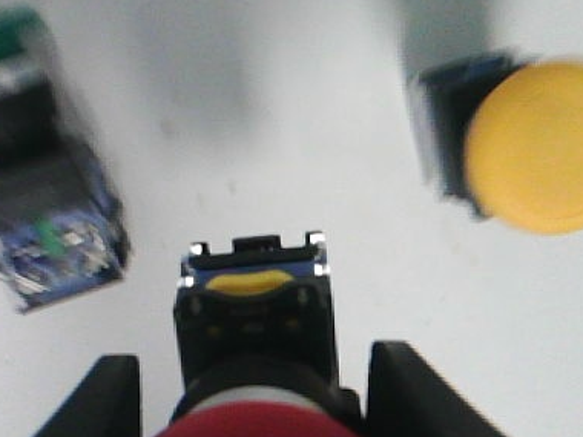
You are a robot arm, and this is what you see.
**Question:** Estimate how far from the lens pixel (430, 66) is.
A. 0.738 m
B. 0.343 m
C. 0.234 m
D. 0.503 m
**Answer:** C

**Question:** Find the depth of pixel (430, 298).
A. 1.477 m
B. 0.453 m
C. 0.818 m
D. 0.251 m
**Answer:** D

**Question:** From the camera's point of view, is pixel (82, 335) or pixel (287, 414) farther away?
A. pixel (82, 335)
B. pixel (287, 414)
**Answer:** A

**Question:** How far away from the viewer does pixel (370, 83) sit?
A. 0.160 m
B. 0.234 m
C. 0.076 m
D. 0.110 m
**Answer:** B

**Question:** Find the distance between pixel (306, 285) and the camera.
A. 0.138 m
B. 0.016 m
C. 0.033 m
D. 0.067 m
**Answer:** A

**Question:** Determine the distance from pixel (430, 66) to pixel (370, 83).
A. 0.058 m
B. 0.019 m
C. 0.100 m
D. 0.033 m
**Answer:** B

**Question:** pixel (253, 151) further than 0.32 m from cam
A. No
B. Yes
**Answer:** A

